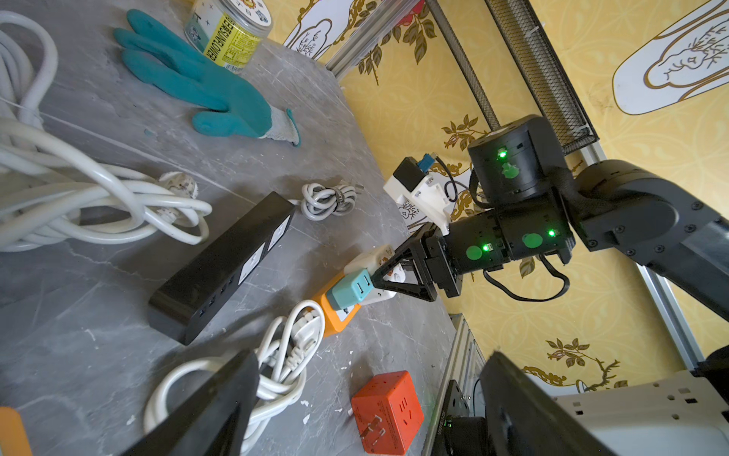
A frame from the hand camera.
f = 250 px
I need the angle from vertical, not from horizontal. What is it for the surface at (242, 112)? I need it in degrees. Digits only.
78

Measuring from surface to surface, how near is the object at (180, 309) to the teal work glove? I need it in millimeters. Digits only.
94

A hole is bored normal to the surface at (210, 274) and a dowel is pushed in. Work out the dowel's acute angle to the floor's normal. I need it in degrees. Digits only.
18

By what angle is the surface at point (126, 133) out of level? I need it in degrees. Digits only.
0

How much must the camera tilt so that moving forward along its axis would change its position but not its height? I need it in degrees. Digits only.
32

